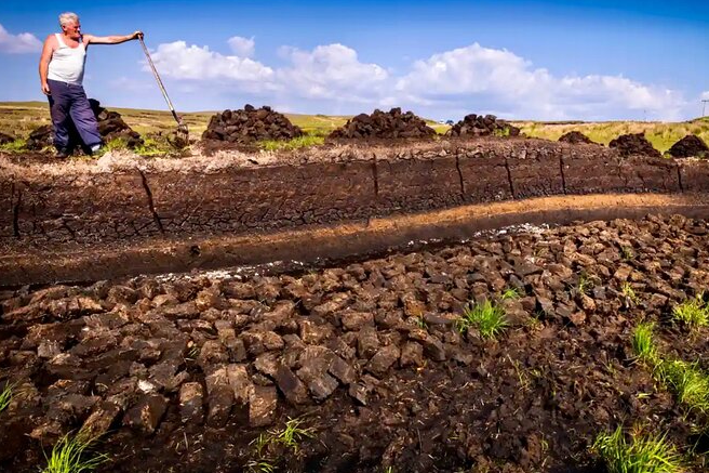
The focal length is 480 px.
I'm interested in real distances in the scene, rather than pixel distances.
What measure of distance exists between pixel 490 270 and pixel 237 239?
12.0ft

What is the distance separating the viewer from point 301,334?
422cm

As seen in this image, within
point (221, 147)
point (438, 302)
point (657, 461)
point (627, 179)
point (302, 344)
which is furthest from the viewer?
point (627, 179)

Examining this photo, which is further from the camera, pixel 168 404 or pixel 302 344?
pixel 302 344

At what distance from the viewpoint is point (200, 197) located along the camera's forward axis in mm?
6917

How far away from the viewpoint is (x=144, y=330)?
4244 millimetres

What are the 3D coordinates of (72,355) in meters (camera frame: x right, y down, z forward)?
(-2.24, 0.95, 3.82)

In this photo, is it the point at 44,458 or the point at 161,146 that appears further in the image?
the point at 161,146

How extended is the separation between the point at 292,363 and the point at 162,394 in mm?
951

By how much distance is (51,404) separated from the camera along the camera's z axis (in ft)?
10.4

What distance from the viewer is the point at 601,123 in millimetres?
24423

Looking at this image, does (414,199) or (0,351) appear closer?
(0,351)

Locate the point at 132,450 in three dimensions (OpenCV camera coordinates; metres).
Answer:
(-1.40, 1.35, 3.02)

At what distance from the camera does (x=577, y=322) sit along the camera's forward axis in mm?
4670

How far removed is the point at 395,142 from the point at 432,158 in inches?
29.2

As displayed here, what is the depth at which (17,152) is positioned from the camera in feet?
22.0

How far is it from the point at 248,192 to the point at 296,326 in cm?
342

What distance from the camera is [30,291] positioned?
5.81 m

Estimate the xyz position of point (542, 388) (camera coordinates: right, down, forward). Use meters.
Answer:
(1.46, 1.18, 3.72)

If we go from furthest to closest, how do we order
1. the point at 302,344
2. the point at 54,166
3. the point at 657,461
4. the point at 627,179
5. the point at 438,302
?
the point at 627,179 → the point at 54,166 → the point at 438,302 → the point at 302,344 → the point at 657,461

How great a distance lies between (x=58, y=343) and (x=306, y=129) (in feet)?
26.3

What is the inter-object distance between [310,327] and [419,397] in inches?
46.0

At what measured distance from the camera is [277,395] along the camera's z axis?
3.47 m
